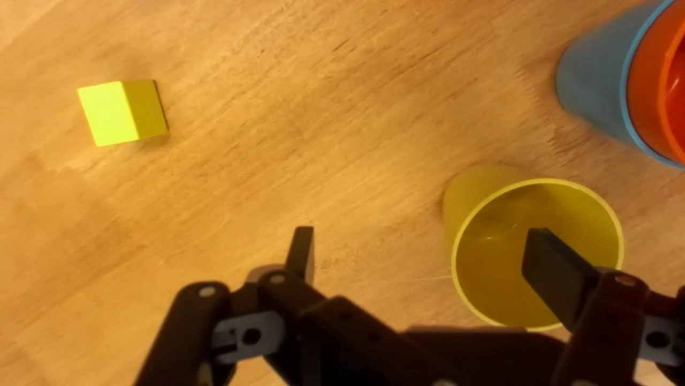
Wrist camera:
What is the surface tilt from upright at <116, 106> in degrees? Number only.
89
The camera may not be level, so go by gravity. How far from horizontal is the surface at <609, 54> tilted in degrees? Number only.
83
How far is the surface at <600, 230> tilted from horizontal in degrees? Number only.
80
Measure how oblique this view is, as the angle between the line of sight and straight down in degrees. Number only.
17
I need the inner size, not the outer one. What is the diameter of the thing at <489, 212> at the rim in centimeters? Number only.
7.1
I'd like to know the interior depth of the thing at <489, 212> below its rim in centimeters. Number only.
8.3
